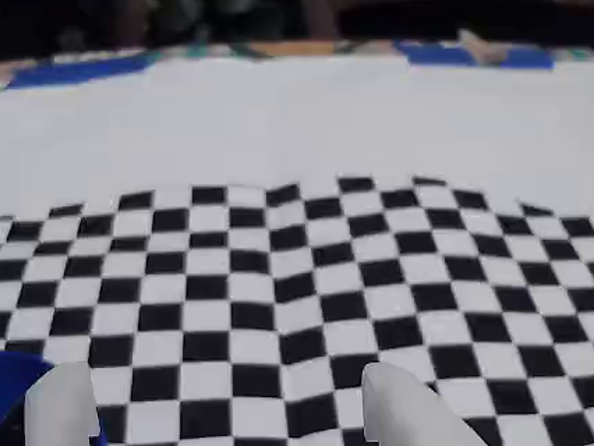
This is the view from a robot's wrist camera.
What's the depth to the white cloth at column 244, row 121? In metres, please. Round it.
Around 0.49 m.

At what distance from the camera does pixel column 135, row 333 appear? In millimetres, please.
319 mm.

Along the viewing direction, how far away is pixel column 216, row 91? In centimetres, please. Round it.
It's 53 cm away.

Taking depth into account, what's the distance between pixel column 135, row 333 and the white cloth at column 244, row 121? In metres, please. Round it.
Roughly 0.21 m in a straight line.

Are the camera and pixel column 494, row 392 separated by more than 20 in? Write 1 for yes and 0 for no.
0

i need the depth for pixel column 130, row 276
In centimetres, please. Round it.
I'd say 35 cm.

